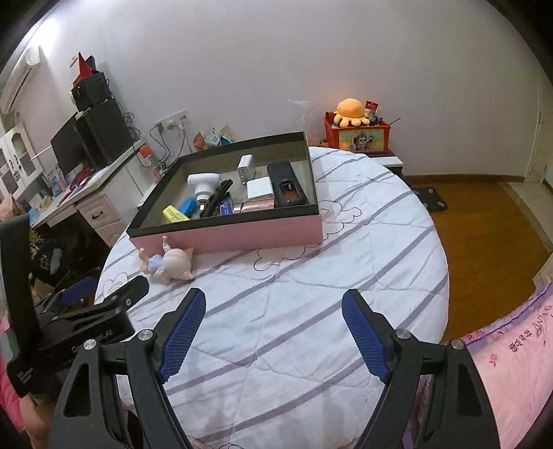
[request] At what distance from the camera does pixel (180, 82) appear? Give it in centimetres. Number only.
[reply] 90.8
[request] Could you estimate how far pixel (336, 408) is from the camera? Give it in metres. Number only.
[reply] 0.127
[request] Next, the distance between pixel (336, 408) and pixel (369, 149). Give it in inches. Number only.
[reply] 45.0
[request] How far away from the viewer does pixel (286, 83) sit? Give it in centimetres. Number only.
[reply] 94.3
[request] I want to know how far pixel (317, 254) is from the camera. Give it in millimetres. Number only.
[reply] 247
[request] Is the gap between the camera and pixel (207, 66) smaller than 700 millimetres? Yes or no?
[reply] no
